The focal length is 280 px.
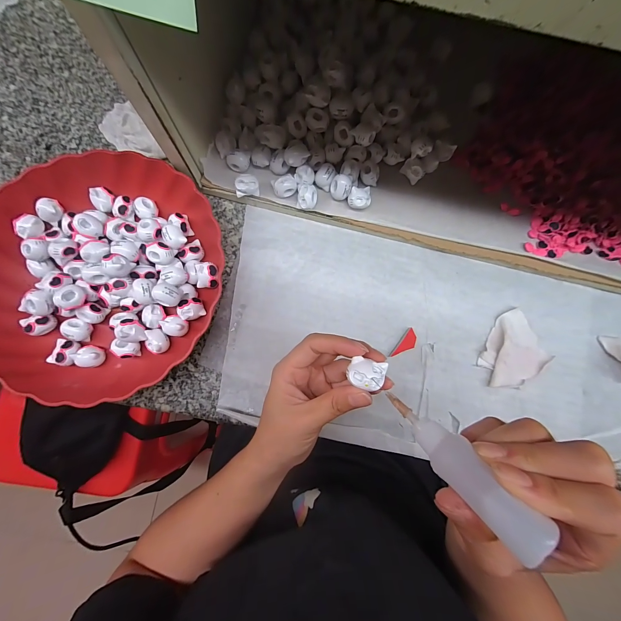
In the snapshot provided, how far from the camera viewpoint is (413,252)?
0.328 m

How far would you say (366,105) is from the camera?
0.303m

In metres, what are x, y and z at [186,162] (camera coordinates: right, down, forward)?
(-0.124, -0.147, 0.279)

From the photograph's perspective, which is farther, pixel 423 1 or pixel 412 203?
pixel 412 203

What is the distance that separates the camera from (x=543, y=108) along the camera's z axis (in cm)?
32.8

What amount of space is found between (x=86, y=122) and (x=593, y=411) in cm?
70.0

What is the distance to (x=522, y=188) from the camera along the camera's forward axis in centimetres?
32.9

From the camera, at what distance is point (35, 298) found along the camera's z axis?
0.275 meters

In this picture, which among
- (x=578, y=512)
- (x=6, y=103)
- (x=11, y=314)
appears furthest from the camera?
(x=6, y=103)

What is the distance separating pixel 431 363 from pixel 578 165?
0.921ft

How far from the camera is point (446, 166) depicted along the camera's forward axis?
33.1cm

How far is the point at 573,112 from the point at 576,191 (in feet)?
0.308

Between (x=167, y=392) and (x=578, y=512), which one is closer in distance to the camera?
(x=578, y=512)

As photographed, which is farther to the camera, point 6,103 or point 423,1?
point 6,103

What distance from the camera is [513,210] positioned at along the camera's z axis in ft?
1.054

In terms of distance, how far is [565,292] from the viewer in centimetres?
33.0

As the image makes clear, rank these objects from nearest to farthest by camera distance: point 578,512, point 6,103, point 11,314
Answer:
1. point 578,512
2. point 11,314
3. point 6,103

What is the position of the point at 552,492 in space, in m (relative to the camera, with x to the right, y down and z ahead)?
(0.100, 0.075, 0.115)

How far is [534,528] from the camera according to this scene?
109mm

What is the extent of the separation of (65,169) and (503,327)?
498mm

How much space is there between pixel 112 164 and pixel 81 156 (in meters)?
0.026

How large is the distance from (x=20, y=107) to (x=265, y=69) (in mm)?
330

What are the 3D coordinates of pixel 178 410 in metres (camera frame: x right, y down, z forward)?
(-0.139, 0.105, 0.294)
